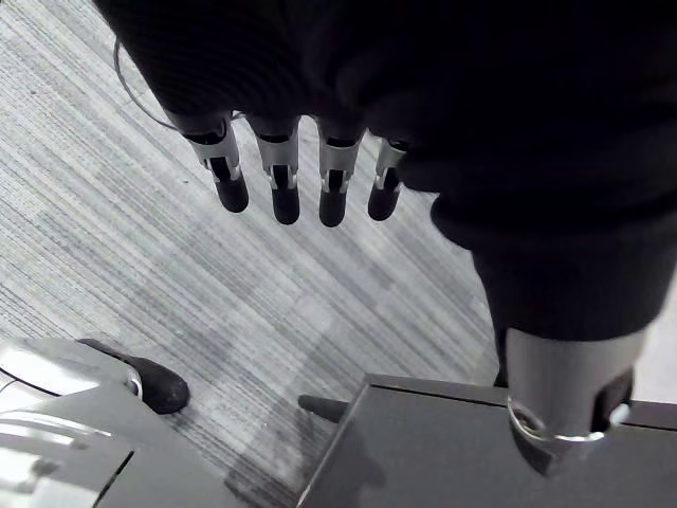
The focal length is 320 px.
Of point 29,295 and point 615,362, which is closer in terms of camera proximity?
point 615,362

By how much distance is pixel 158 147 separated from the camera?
590 millimetres

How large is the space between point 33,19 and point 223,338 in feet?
2.134

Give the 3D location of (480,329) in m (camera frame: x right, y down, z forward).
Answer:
(0.345, 0.174, 0.825)

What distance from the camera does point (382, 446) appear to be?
30.8cm

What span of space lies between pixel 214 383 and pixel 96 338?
0.196 meters

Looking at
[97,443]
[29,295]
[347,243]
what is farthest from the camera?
[347,243]

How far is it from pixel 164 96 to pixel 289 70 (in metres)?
0.035

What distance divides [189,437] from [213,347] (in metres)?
0.144

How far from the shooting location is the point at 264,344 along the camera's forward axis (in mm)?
596

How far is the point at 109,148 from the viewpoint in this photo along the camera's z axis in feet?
1.832

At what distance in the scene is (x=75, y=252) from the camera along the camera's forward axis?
518 mm

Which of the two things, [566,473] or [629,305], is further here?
[566,473]

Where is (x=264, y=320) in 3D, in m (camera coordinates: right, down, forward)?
(-0.157, 0.109, 0.604)

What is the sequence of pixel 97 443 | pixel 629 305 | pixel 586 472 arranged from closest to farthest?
pixel 629 305 → pixel 97 443 → pixel 586 472

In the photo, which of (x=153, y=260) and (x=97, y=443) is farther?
(x=153, y=260)

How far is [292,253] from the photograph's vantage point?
65.0 cm

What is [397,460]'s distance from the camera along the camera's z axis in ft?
0.922

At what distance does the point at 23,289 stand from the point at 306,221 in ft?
1.538

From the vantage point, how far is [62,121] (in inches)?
21.14

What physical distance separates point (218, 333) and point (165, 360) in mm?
89

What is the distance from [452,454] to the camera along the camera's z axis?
0.243m

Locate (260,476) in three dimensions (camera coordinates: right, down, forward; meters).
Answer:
(-0.153, 0.376, 0.559)
